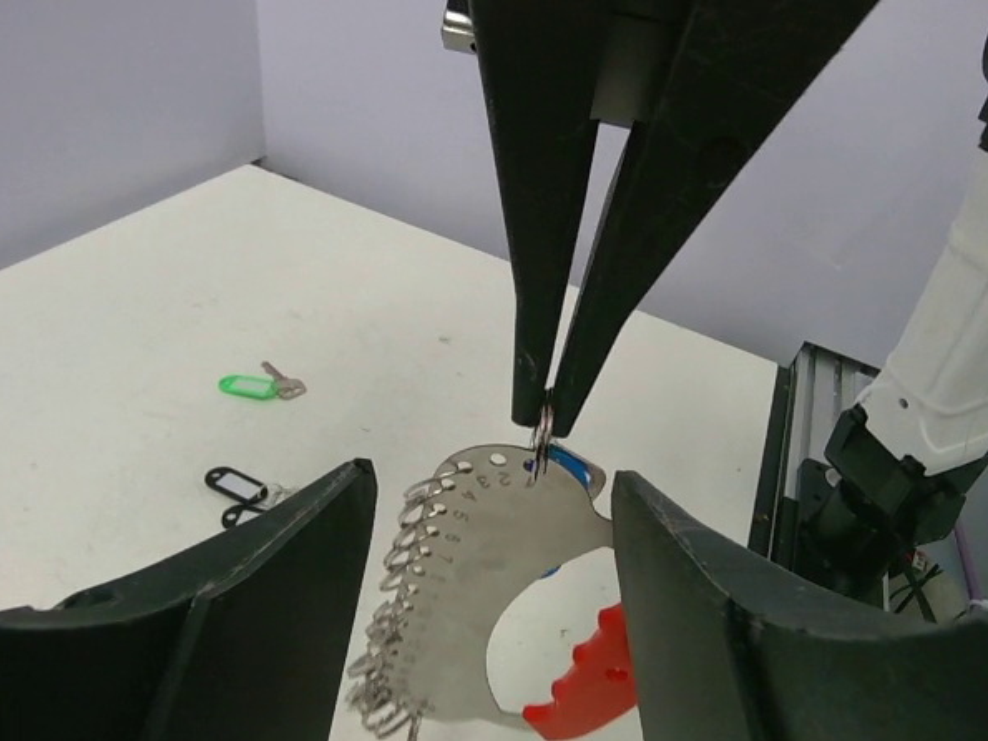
Measured from the fingertips, the silver key at pixel (291, 389) is 0.44 m away.
